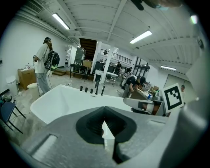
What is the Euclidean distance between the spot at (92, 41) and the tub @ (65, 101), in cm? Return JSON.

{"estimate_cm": 399}

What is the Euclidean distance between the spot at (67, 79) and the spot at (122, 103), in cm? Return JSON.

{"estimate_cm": 289}

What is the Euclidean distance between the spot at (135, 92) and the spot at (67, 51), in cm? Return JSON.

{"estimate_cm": 558}

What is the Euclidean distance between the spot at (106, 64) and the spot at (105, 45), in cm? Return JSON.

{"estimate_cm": 685}

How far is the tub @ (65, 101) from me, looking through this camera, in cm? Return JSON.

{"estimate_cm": 84}

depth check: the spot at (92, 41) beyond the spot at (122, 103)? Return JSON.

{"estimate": true}

